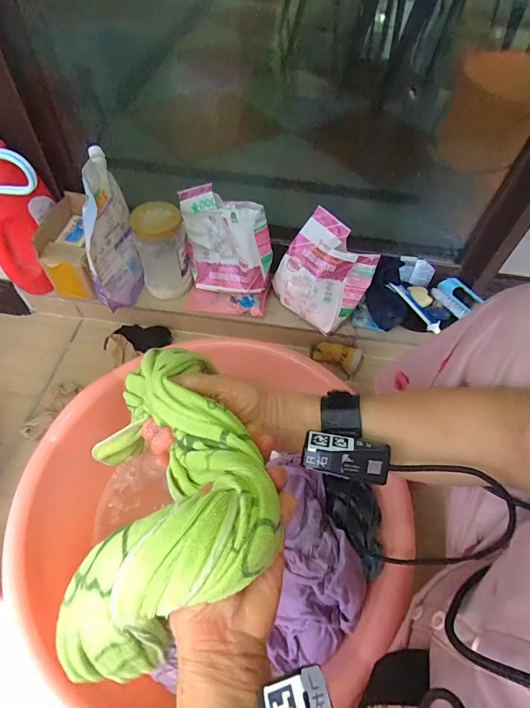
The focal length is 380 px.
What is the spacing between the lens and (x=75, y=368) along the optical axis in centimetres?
79.9

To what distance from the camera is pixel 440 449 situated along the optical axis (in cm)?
32.0

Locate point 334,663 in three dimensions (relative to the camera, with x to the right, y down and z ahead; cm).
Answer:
(7.7, 34.2, 42.2)

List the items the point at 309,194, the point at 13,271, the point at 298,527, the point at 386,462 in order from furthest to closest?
the point at 309,194
the point at 13,271
the point at 298,527
the point at 386,462

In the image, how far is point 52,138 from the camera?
722 mm

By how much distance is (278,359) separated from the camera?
2.031 feet

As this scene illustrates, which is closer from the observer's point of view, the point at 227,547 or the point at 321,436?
the point at 227,547

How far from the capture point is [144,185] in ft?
3.799

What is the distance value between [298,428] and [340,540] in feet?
0.679

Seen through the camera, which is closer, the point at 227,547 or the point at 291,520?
the point at 227,547

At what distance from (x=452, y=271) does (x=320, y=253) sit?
31.8 centimetres

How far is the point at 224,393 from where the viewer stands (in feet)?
1.161

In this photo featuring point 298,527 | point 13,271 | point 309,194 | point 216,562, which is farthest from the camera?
point 309,194

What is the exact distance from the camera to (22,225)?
0.711 metres

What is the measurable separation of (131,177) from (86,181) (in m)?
0.578

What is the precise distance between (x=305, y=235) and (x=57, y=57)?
31.99 inches

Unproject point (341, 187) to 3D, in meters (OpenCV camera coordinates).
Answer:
(0.214, -0.463, 1.063)

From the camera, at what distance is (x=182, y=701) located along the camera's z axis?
0.703 feet

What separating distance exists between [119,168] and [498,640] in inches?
50.52

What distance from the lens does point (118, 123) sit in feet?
3.565

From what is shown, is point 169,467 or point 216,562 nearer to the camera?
point 216,562

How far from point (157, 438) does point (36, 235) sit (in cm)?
57.9

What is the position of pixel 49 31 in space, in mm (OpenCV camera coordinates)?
(-523, -780, 923)
